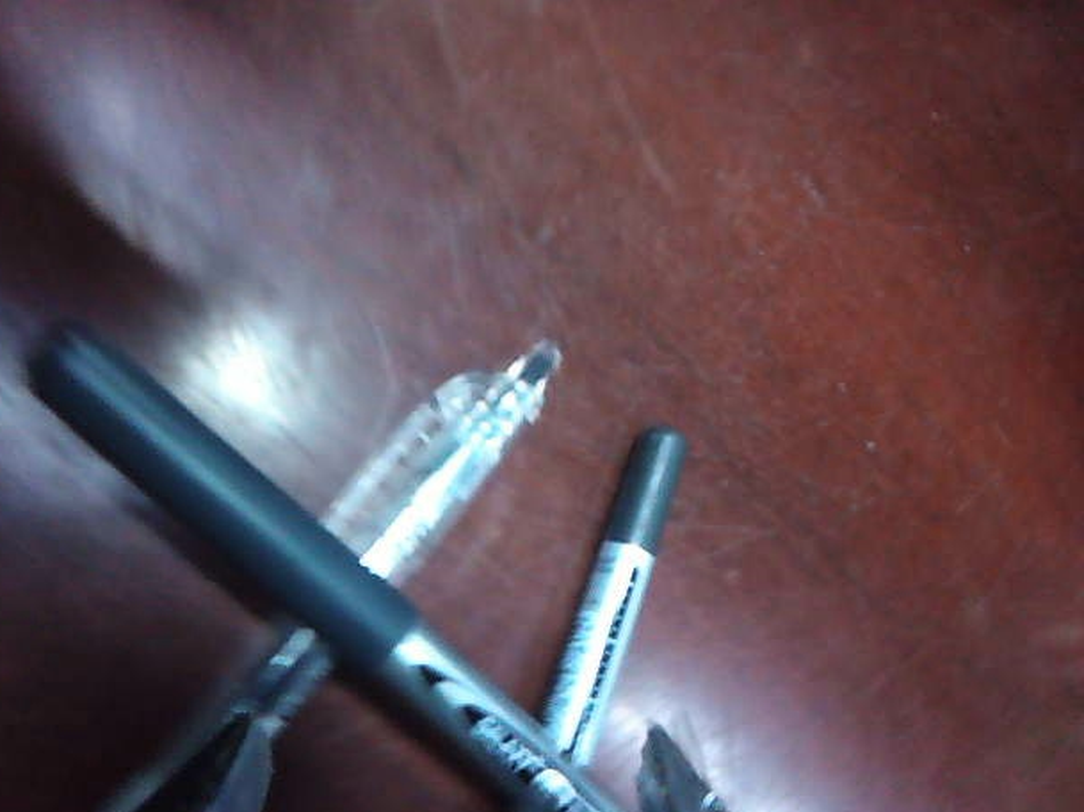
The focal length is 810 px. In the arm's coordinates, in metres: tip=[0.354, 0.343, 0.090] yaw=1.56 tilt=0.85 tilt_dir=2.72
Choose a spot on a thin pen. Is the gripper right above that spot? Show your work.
Thin pen: at (611, 602)
Where the gripper would land: (418, 722)
Offset right in the image ~ 0.037 m
Offset up in the image ~ 0.016 m
Image right, in the arm's axes = (cos(yaw), sin(yaw)) = (cos(1.56), sin(1.56)) = (0.011, 1.000)
Image up, in the arm's axes = (-sin(yaw), cos(yaw)) = (-1.000, 0.011)
Move = offset right * image right + offset up * image up = 0.037 * (0.011, 1.000) + 0.016 * (-1.000, 0.011) = (-0.016, 0.037) m
New position = tip + move = (0.354, 0.343) + (-0.016, 0.037) = (0.338, 0.380) m
Length of the move = sqrt((-0.016)**2 + 0.037**2) = 0.040 m
Lined up (within 0.02 m)? 0.040 >= 0.02, so no
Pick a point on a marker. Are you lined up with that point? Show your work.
Marker: at (283, 567)
Where the gripper would land: (418, 722)
Offset right in the image ~ -0.019 m
Offset up in the image ~ 0.020 m
Image right, in the arm's axes = (cos(yaw), sin(yaw)) = (cos(1.56), sin(1.56)) = (0.011, 1.000)
Image up, in the arm's axes = (-sin(yaw), cos(yaw)) = (-1.000, 0.011)
Move = offset right * image right + offset up * image up = -0.019 * (0.011, 1.000) + 0.020 * (-1.000, 0.011) = (-0.020, -0.019) m
New position = tip + move = (0.354, 0.343) + (-0.020, -0.019) = (0.334, 0.324) m
Length of the move = sqrt((-0.020)**2 + (-0.019)**2) = 0.028 m
Lined up (within 0.02 m)? 0.028 >= 0.02, so no
